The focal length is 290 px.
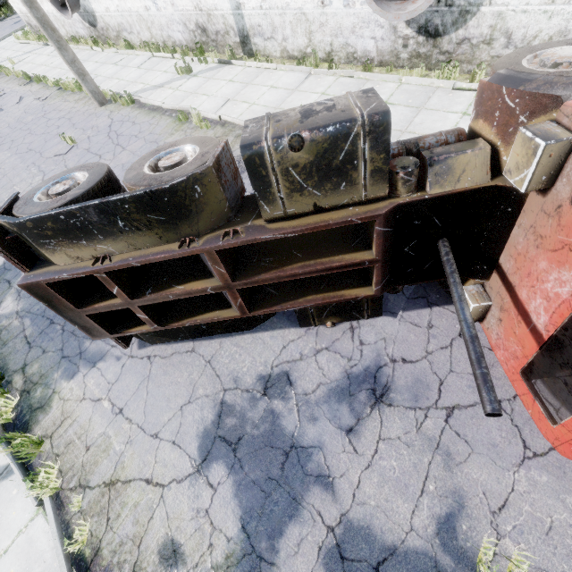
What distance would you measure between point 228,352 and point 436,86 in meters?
8.58

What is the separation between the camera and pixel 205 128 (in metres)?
9.07

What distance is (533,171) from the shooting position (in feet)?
7.77

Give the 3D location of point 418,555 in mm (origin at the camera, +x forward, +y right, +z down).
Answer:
(3236, 1502, 3049)

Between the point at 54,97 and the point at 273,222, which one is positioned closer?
the point at 273,222

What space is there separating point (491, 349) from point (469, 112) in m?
5.90

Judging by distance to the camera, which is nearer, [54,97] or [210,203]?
[210,203]

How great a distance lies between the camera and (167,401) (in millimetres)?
4777

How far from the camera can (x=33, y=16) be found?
9352mm

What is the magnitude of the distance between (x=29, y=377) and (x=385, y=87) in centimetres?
1109

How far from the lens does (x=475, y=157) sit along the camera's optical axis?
2.86m

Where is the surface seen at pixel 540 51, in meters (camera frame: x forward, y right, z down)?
(3.11, 2.76, -2.55)

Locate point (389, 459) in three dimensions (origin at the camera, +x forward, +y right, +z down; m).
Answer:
(3.74, 1.35, 2.27)

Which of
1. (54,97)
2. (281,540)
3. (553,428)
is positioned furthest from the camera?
(54,97)

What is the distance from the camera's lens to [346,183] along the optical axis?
2928 mm

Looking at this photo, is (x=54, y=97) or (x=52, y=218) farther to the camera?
(x=54, y=97)

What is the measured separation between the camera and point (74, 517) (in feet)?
13.7

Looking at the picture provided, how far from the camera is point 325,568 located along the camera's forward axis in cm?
334

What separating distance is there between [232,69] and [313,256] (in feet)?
35.8

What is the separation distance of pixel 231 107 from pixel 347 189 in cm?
837

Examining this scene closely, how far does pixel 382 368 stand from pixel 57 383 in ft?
19.4

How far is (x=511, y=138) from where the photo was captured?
2.71m

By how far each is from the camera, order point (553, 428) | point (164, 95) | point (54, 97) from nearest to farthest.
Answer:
point (553, 428)
point (164, 95)
point (54, 97)
